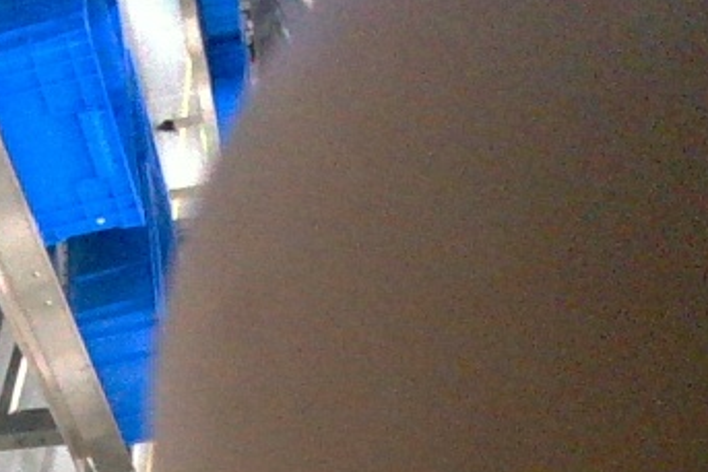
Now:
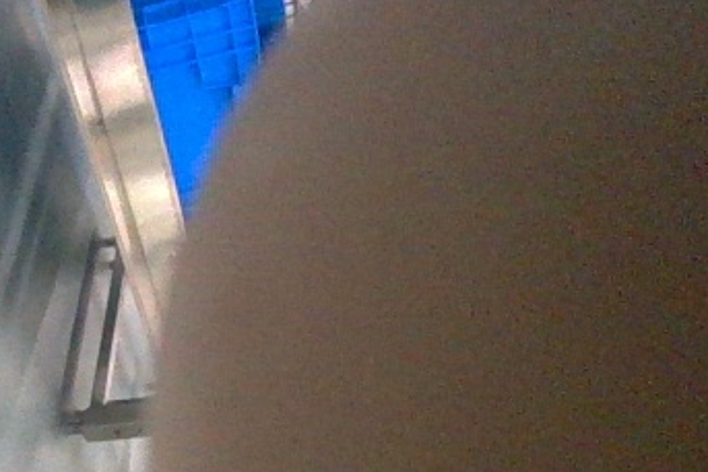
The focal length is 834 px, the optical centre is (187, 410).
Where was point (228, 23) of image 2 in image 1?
[67, 53]
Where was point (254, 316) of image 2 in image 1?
moved
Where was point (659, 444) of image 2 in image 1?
on the gripper
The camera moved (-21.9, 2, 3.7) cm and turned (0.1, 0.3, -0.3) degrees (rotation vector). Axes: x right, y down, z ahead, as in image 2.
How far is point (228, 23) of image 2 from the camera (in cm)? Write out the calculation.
Match in image 1: (67, 53)
Lens distortion: small
With the camera's turn undone = (67, 53) rotated by (-0.1, -0.3, 0.3) degrees = (64, 54)
Disparity in x = 64 − 228 = -164 px
Pixels from centre = 64 − 187 = -123 px
Depth = (focal length × move right − pixels from centre × move ahead) / disparity = (834 × (-21.9) − (-123) × 3.7) / (-164) = (-18264.6 − (-455.1)) / (-164) = -17809.5 / (-164) = 108.6 cm
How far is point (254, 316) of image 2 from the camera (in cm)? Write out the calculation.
Match in image 1: it moved, so can't triangulate
Depth ≈ 6.3 cm
